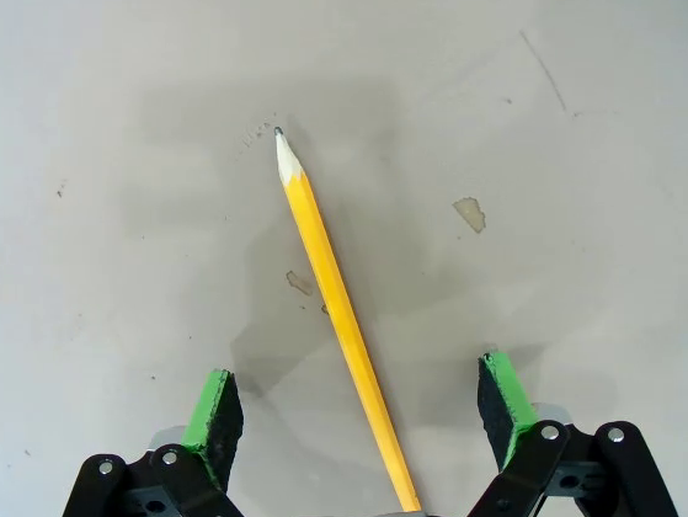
Q: From where the camera is, is the point at (134, 245) the more distant one compared to the point at (131, 56)? Yes or no?
A: yes
Q: In this picture, how far from the camera is the pencil at (328, 296) (m)?
A: 0.138 m
Q: Give me the range from the camera to the point at (579, 372). In m, please.
A: 0.152 m
